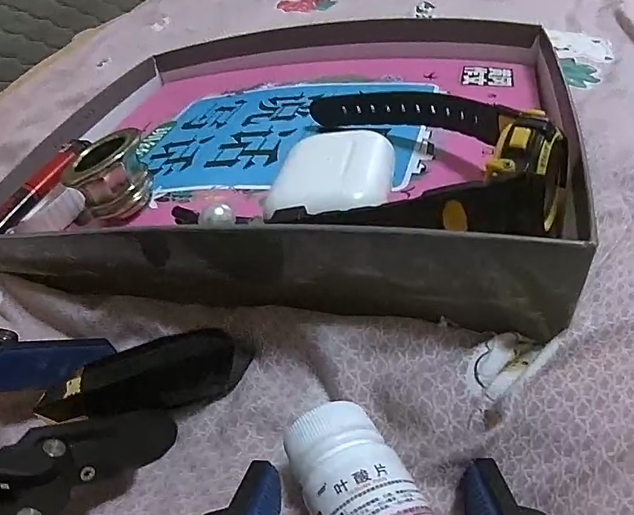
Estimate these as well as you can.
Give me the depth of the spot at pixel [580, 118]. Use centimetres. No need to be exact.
roughly 22 cm
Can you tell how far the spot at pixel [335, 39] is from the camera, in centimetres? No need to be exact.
roughly 30 cm
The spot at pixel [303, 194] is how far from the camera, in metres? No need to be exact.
roughly 0.15 m
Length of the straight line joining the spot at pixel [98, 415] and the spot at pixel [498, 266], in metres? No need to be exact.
roughly 0.13 m
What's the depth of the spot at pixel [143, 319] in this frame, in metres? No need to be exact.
roughly 0.17 m
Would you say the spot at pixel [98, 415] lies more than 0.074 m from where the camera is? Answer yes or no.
yes
